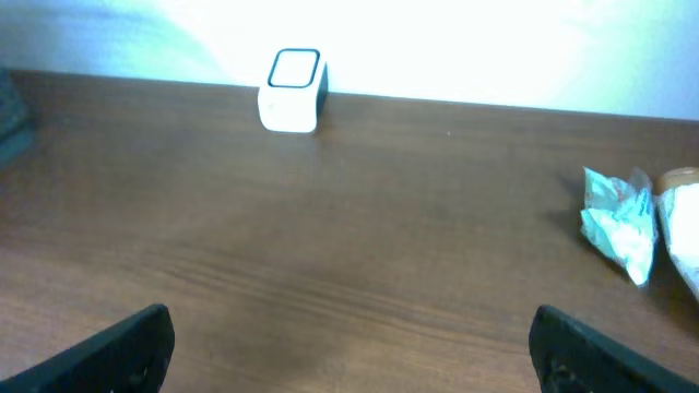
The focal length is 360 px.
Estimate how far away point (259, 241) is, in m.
0.402
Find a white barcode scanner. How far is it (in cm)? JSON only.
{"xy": [292, 94], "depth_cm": 52.3}
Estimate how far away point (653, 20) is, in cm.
45.9
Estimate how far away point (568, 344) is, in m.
0.078
